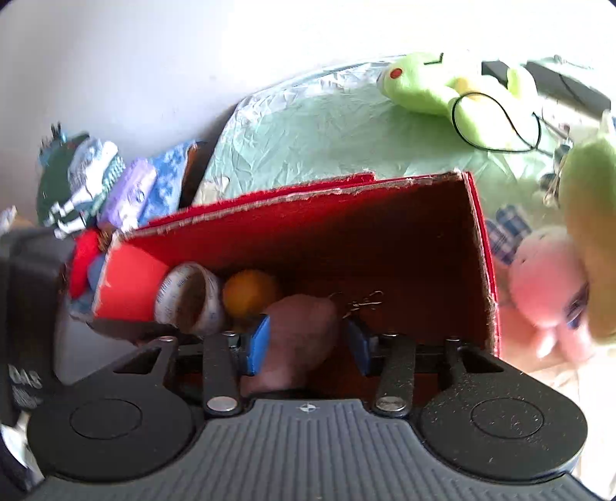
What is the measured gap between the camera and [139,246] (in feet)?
0.829

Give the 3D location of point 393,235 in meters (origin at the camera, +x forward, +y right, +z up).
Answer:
(0.193, 0.058, 0.010)

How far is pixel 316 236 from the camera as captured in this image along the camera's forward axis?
0.674ft

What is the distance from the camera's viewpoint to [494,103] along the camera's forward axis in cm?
22.1

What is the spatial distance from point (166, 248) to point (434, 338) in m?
0.256

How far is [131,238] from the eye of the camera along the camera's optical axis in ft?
0.768

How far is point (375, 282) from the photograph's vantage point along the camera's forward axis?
0.260m

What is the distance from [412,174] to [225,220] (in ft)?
0.704

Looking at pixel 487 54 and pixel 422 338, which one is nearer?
pixel 422 338

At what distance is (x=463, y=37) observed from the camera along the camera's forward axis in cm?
35.3

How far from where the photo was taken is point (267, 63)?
0.474 m

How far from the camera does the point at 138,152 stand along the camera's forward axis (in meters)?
0.720

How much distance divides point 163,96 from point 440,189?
67.2cm

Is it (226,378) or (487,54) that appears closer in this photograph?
(226,378)

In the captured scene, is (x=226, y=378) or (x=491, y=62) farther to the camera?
(x=491, y=62)

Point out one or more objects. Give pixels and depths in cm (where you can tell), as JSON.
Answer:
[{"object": "box", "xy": [346, 223], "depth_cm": 18.6}, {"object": "green plush toy", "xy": [454, 92]}, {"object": "pink plush", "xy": [546, 269], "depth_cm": 15.2}]

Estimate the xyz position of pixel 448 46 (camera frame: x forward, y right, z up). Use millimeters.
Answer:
(381, 254, 372)

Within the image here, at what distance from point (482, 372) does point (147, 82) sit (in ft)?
2.456
